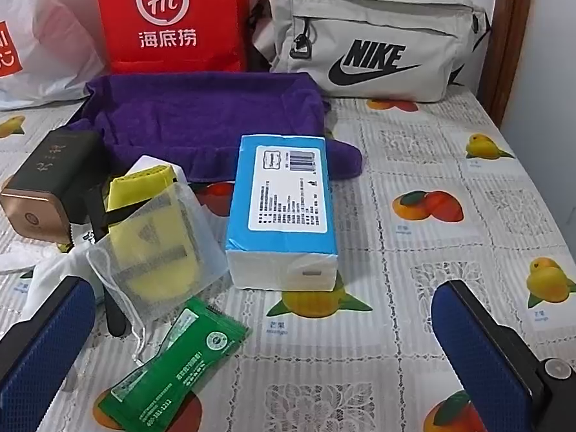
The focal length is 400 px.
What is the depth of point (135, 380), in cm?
26.2
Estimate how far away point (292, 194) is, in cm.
35.0
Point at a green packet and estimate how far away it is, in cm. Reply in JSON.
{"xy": [171, 373], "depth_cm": 26.7}
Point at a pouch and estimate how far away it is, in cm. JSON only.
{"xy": [156, 245], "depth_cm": 31.9}
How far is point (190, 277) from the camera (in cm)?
32.8
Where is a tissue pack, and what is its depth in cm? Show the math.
Position in the image: (285, 204)
Edges: (230, 213), (332, 213)
Size in pixels = 332 - 230 = 102 px
Real size: about 8.7 cm
Depth = focal length * real size / size in pixels = 400 * 8.7 / 102 = 34.1 cm
